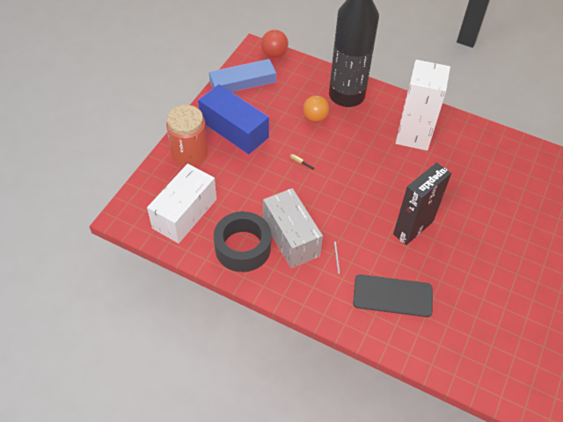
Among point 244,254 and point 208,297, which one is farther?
point 208,297

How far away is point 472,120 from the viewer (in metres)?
1.546

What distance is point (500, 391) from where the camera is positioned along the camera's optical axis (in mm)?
1170

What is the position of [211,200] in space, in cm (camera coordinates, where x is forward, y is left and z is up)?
(137.6, 14.5, 2.3)

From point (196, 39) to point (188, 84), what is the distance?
300 millimetres

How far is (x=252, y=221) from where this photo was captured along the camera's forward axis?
1312mm

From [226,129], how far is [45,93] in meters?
1.667

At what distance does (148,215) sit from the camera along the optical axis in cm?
137.0

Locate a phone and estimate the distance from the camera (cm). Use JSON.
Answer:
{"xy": [393, 295], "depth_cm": 126.6}

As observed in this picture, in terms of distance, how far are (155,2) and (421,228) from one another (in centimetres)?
232.1

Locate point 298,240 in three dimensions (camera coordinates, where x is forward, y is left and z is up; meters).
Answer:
(1.253, -0.032, -0.056)

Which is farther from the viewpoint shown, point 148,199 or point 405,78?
point 405,78

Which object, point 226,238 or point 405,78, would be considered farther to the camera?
point 405,78

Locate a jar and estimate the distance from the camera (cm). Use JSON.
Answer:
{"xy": [186, 135], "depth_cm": 136.5}

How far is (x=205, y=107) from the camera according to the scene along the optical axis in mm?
1467

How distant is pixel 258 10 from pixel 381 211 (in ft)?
6.777

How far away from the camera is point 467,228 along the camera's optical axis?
137.0 cm

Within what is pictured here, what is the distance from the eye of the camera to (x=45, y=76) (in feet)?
9.504

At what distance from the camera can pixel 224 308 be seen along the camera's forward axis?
2270mm
